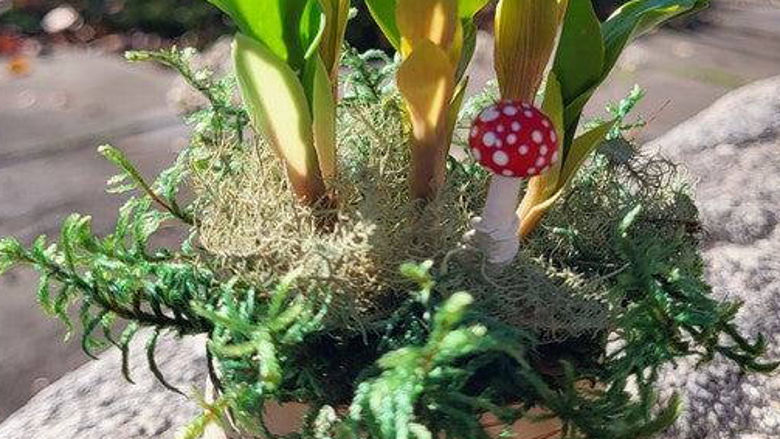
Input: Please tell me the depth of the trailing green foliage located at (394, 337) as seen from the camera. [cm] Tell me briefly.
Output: The trailing green foliage located at (394, 337) sits 28.3 cm from the camera.
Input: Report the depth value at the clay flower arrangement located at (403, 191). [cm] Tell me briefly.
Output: Measured from the camera, the clay flower arrangement located at (403, 191) is 30.9 cm away.
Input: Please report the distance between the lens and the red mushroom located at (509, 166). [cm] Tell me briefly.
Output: The camera is separated from the red mushroom located at (509, 166) by 27.8 cm.
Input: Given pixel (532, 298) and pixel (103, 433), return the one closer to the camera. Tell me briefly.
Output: Of pixel (532, 298) and pixel (103, 433), the lower depth value goes to pixel (532, 298).
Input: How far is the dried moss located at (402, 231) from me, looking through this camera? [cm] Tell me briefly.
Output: The camera is separated from the dried moss located at (402, 231) by 29.3 cm.
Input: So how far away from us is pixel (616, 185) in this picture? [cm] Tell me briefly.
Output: From the viewpoint of this photo, pixel (616, 185) is 32.6 cm away.
